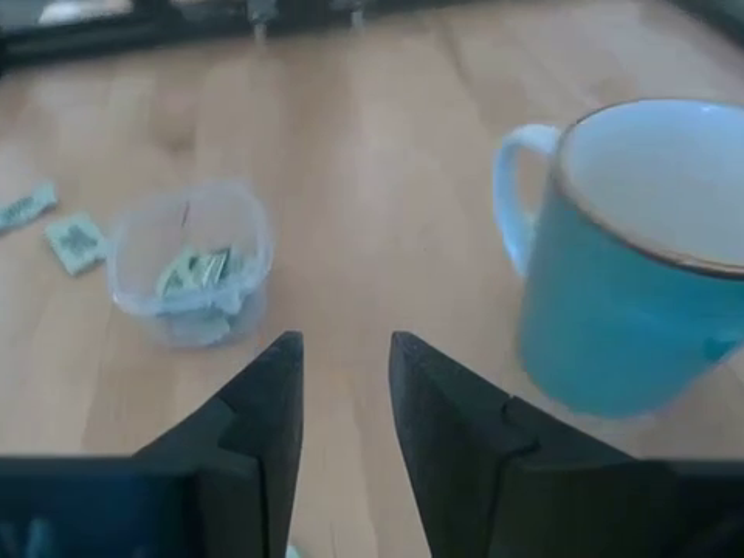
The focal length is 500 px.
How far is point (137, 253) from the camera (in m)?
0.293
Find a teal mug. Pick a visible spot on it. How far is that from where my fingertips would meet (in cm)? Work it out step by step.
Where the fingertips would meet: at (351, 364), depth ~ 10.9 cm
Teal mug: at (653, 254), depth ~ 15.4 cm
Ahead = object depth - fingertip depth = 15.4 - 10.9 = 4.5 cm
Right of the fingertips ~ 9.8 cm
Down from the fingertips ~ -2.6 cm
Straight-line distance = sqrt(ahead**2 + right**2 + down**2) = sqrt(4.5**2 + 9.8**2 + (-2.6)**2) = 11.1 cm
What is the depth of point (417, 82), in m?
0.453
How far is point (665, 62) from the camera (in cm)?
43.2
